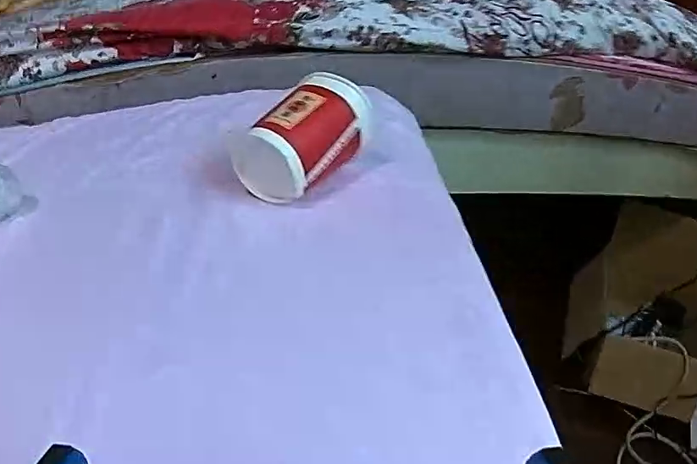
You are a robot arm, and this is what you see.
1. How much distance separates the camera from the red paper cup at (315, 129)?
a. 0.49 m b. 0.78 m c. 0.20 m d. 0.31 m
d. 0.31 m
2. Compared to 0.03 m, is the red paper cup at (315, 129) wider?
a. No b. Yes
b. Yes
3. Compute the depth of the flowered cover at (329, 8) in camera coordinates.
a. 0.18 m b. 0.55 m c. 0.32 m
b. 0.55 m
